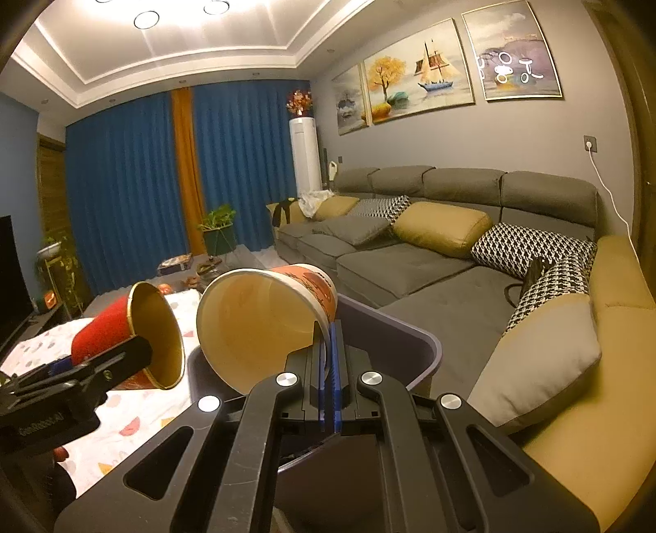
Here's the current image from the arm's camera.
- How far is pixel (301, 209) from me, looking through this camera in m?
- Somewhere near 2.68 meters.
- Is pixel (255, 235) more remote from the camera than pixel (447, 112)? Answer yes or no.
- yes
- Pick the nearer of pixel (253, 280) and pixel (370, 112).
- Going with pixel (253, 280).
